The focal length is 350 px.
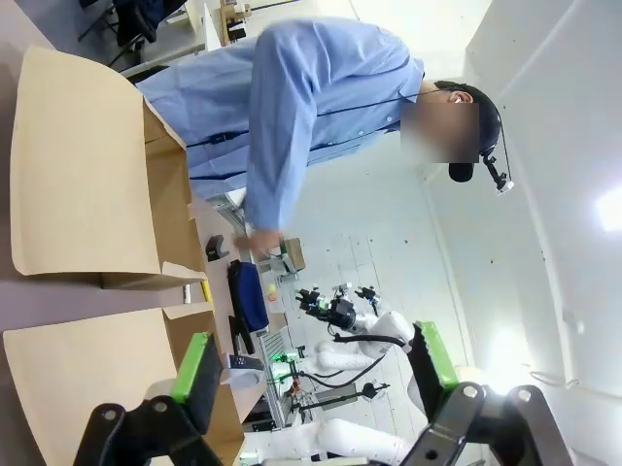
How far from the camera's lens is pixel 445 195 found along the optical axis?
127.47 inches

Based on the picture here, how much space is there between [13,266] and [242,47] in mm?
579

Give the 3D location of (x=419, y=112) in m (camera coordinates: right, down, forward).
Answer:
(0.253, -0.295, 0.765)

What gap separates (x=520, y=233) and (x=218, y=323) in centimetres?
217.3

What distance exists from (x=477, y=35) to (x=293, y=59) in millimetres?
2268

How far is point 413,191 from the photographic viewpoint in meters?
3.635

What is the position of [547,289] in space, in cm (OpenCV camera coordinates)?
(155.0, 33.8, 193.8)

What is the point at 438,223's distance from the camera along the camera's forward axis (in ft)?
11.606

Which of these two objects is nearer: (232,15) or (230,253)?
(230,253)

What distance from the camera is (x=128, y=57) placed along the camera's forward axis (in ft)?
6.457

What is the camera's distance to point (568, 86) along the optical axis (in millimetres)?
1407

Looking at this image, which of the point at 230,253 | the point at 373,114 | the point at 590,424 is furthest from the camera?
the point at 590,424

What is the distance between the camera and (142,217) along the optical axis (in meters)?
0.357

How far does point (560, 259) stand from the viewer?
70.10 inches

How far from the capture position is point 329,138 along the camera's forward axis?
29.77 inches

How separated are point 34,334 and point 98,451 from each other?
0.622ft

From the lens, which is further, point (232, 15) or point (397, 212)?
point (397, 212)

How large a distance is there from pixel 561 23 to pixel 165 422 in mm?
2154

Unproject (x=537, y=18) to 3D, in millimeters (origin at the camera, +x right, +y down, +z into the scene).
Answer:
(1287, -1246, 1422)

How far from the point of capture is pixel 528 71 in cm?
168.3

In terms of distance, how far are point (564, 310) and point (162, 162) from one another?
228.3 cm

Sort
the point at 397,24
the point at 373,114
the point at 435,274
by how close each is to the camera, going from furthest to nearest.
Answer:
1. the point at 435,274
2. the point at 397,24
3. the point at 373,114

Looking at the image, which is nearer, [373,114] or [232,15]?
[373,114]
